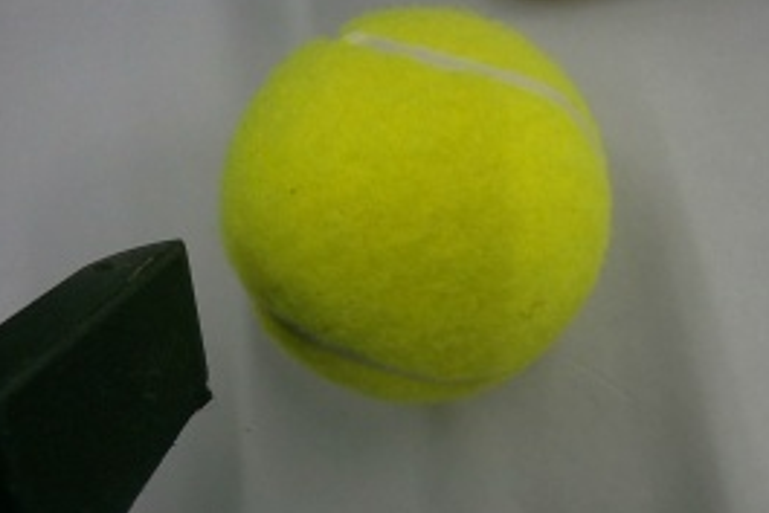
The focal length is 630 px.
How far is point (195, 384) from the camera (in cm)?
8.7
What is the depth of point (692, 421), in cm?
13.3
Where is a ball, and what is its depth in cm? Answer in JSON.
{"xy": [416, 201], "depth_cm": 8.3}
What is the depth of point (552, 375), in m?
0.14
